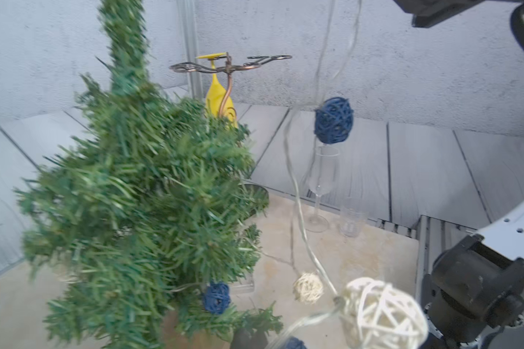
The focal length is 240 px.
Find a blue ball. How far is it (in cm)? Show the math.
Pixel: (216, 296)
Edges: (203, 298), (230, 298)
Size in the image = 230 - 203 = 27 px
True size ≈ 2.5 cm
Depth = focal length × true size / size in the image = 240 × 2.5 / 27 = 22.2 cm
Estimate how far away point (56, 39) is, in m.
0.507
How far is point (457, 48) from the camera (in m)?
0.465
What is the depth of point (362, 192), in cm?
69.1
